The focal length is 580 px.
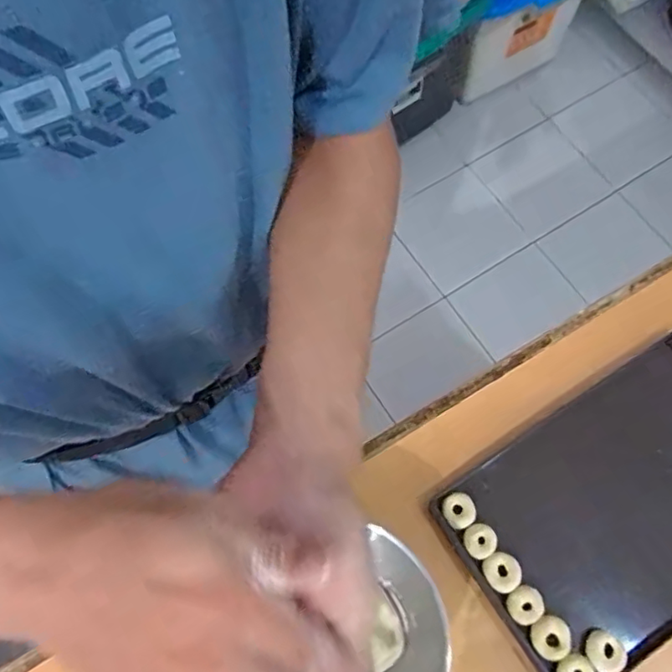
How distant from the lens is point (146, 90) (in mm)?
225

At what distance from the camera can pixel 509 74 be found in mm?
1794

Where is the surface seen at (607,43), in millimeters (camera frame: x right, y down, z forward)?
(784, -842, 1678)

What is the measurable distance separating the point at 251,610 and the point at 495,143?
71.83 inches

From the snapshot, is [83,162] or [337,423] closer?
[83,162]

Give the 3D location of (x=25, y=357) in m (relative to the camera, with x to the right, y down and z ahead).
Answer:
(-0.148, 0.011, 0.283)

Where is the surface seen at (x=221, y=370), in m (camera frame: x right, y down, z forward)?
(-0.080, 0.024, 0.409)

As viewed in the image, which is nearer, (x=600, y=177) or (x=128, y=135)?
(x=128, y=135)

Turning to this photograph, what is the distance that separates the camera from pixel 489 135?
71.99 inches

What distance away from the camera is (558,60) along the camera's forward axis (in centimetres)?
174.7

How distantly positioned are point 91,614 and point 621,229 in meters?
1.79

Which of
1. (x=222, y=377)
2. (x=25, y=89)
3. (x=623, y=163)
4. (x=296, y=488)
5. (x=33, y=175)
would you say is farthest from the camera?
(x=623, y=163)

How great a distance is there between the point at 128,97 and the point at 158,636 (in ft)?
0.67

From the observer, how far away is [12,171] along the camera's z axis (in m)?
0.21

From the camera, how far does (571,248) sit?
1.74 m

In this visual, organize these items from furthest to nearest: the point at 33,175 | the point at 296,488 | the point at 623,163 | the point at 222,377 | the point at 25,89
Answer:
the point at 623,163, the point at 222,377, the point at 296,488, the point at 33,175, the point at 25,89

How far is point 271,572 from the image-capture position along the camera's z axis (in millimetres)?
240

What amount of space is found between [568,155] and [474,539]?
58.75 inches

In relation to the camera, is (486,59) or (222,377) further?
(486,59)

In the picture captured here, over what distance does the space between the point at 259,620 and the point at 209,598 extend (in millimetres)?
23

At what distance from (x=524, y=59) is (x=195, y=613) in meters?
1.91

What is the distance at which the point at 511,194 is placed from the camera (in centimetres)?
180.9

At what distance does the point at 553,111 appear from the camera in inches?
69.54
